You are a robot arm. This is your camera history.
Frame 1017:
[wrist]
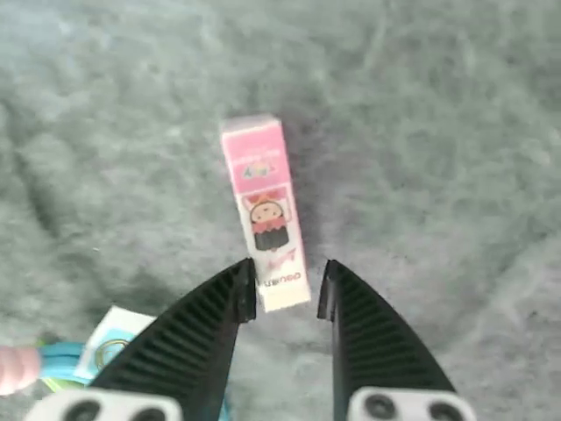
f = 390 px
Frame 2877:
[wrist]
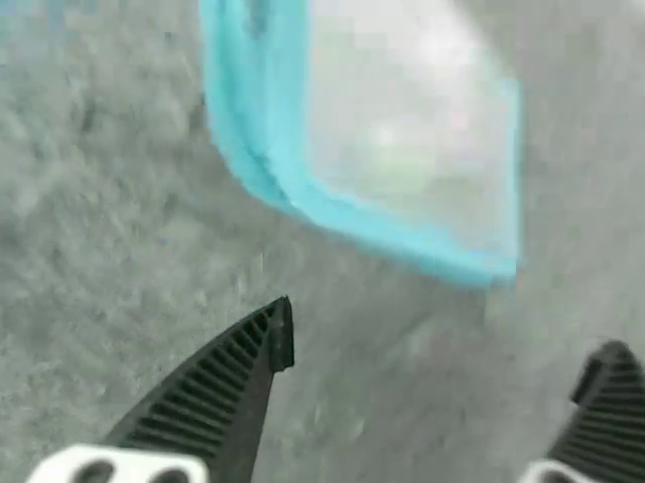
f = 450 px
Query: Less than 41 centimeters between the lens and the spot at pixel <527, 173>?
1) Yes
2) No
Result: 1)
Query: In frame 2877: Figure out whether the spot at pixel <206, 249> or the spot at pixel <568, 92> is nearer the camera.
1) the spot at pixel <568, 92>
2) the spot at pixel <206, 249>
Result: 2)
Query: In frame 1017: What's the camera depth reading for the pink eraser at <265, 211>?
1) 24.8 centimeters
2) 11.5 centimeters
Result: 2)
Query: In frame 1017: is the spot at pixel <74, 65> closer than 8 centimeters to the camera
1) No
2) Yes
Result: 1)
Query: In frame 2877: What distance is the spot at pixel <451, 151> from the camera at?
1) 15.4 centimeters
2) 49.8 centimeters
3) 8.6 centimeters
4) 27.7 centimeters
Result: 4)
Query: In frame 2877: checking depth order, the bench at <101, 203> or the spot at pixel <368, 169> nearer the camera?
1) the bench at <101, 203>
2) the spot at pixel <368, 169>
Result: 1)
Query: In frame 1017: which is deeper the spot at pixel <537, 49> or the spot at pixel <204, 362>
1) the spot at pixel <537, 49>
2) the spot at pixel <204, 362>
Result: 1)
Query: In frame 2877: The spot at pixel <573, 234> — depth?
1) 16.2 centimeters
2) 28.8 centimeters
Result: 2)
